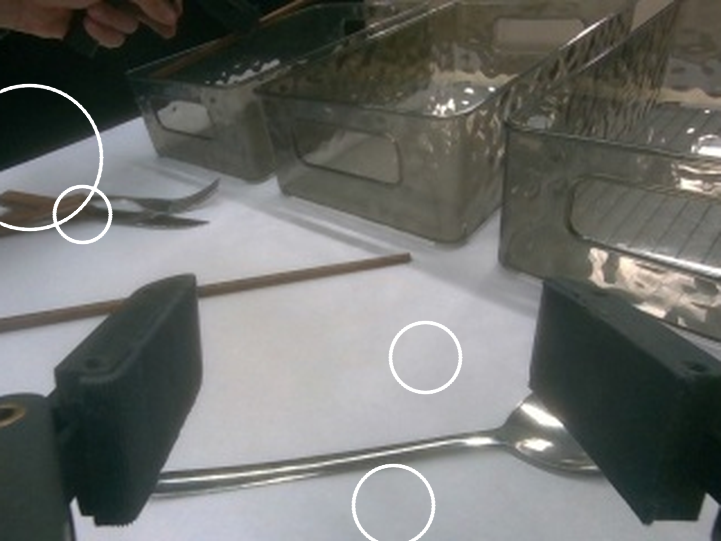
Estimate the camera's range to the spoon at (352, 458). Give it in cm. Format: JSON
{"value_cm": 18.2}
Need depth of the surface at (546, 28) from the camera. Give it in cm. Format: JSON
{"value_cm": 43.0}
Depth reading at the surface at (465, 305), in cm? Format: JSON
{"value_cm": 24.4}
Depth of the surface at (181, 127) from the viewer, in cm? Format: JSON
{"value_cm": 39.7}
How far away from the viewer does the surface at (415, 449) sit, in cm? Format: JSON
{"value_cm": 18.3}
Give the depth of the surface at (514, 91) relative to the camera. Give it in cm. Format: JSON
{"value_cm": 26.7}
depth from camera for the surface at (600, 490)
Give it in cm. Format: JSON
{"value_cm": 16.6}
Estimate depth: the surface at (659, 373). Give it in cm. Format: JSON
{"value_cm": 7.2}
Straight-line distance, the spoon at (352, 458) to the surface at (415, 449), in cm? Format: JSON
{"value_cm": 2.4}
